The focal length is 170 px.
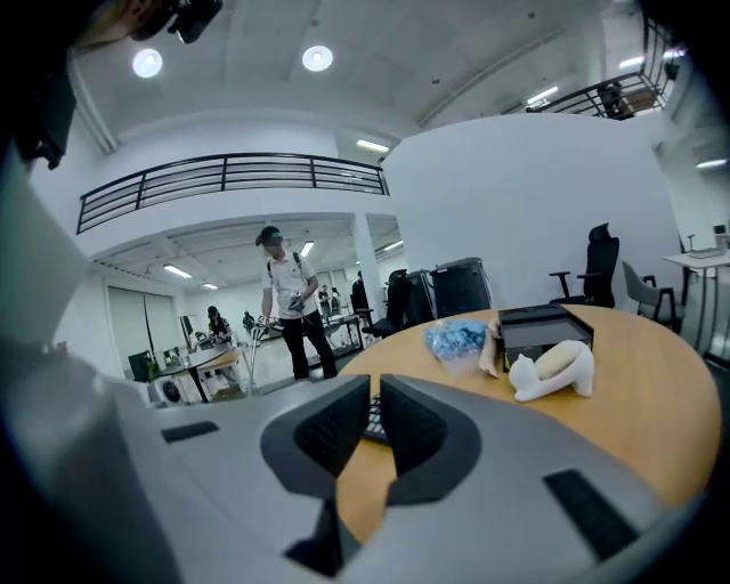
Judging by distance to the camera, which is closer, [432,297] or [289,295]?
[289,295]

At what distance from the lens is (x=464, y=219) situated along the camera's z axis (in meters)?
2.146

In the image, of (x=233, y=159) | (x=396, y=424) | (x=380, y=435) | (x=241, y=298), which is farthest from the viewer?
(x=241, y=298)

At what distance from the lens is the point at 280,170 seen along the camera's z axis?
233.9 cm

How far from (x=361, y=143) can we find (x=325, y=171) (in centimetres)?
184.6

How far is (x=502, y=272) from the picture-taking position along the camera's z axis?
1887 mm

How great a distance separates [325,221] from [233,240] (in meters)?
1.816

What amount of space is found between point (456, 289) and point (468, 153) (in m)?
1.932

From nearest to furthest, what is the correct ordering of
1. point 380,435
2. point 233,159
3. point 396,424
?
point 396,424 < point 380,435 < point 233,159

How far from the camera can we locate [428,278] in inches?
100.71

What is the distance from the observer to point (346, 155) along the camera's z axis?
11.403 ft

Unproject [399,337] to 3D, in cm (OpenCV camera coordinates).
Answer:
(14.3, 21.4, 76.9)

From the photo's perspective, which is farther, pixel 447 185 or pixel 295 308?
pixel 447 185

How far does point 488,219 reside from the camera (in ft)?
6.181

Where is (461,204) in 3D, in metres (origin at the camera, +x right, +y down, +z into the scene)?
(1.316, -1.221, 2.128)

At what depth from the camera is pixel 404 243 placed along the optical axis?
3220 mm

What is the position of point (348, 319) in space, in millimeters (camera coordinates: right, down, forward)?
(-326, 476, 2741)

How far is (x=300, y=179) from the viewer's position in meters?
2.532

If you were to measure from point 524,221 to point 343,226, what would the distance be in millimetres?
3176

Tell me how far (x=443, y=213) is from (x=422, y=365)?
8.496ft

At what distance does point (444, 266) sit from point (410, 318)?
2.843 ft

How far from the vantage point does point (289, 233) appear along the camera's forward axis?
3.249m
